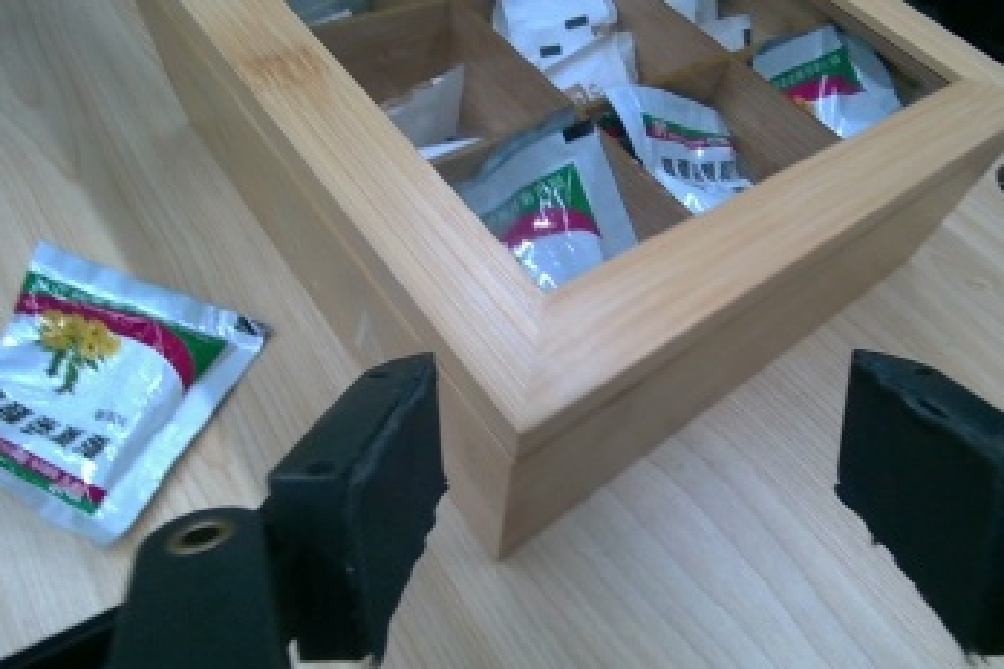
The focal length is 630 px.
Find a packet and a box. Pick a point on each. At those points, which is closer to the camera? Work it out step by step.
Packet: at (113, 367), depth ≈ 19.0 cm
Box: at (581, 367), depth ≈ 12.3 cm
Comparison: 12.3 < 19.0
Answer: box
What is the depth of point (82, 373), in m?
0.191
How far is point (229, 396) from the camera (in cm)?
20.0
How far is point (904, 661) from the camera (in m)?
0.189
